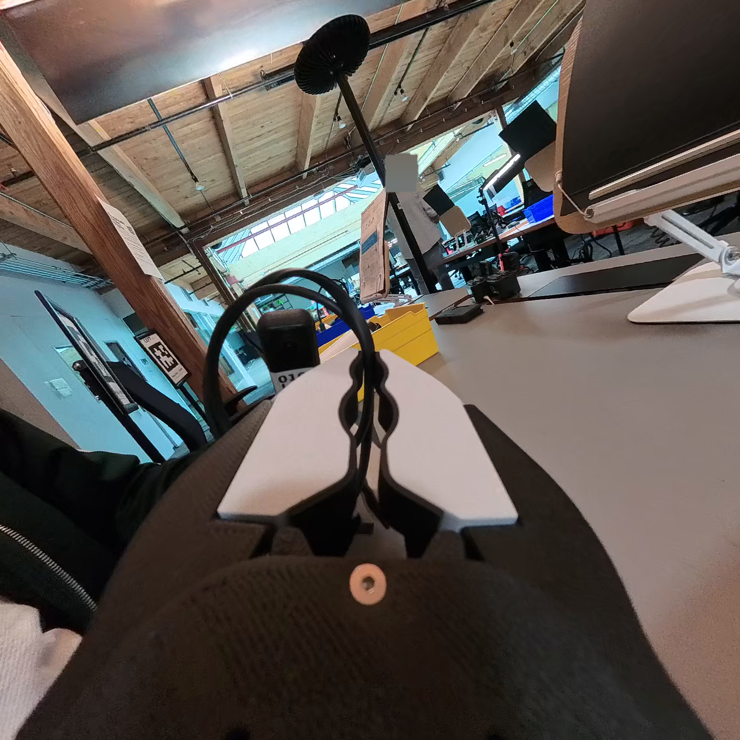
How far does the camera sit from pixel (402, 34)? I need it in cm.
334.8 cm

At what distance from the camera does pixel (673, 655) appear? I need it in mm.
128 mm

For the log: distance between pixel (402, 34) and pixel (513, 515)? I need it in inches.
193.7 in

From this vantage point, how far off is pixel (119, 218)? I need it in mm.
1712 mm

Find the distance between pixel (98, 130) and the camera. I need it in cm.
282.0 cm

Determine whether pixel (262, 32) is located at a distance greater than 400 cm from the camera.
No

